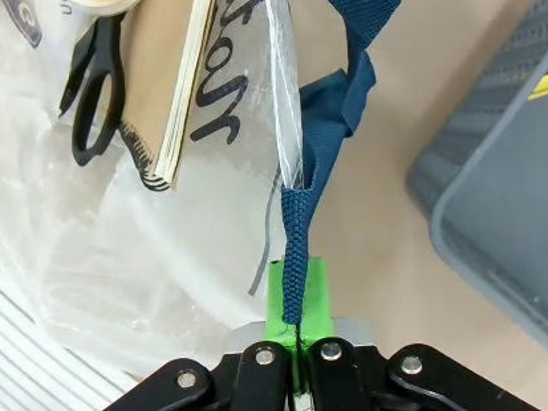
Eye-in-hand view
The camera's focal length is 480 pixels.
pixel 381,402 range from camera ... 10 centimetres
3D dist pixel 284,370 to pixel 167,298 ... 29 centimetres
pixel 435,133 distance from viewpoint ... 34 centimetres
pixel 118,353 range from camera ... 39 centimetres
